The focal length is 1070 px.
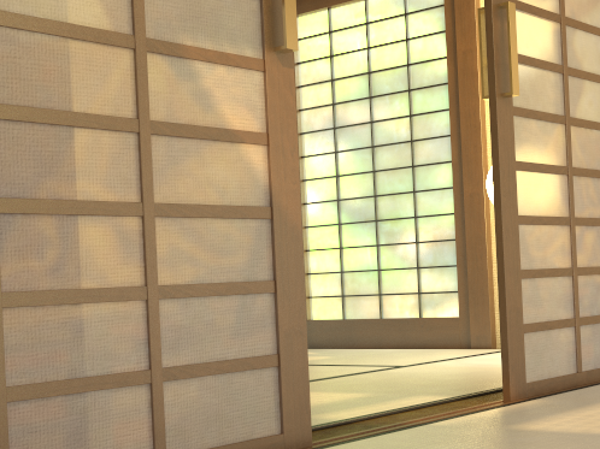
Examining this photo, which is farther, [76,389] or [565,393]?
[565,393]

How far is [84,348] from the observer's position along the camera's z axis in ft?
7.32

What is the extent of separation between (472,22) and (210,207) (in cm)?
379

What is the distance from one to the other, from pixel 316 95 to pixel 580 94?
315 cm

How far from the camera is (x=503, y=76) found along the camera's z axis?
345 cm

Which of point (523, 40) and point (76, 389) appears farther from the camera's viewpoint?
point (523, 40)

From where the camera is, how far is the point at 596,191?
3.90 metres

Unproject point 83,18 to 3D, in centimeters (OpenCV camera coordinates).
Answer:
(-44, -42, 230)

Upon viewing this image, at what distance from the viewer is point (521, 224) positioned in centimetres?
349

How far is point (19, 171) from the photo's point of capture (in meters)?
2.16

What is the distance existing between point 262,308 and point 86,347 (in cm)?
51

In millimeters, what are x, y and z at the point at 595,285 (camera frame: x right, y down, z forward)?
(1089, 225, 3847)

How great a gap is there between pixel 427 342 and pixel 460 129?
4.11 ft

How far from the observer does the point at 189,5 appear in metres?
2.51

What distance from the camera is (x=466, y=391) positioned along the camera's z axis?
12.2 ft

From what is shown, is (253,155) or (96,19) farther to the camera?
(253,155)

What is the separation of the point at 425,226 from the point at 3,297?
4334 mm

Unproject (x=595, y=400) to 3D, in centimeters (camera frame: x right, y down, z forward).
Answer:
(92, 55, 324)

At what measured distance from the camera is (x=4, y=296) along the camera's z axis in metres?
2.11

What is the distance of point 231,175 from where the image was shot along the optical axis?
2563 millimetres

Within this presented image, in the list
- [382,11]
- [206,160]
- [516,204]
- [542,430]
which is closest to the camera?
[206,160]

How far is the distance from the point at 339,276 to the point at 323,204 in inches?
18.6

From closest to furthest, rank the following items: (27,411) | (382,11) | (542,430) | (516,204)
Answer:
(27,411) → (542,430) → (516,204) → (382,11)
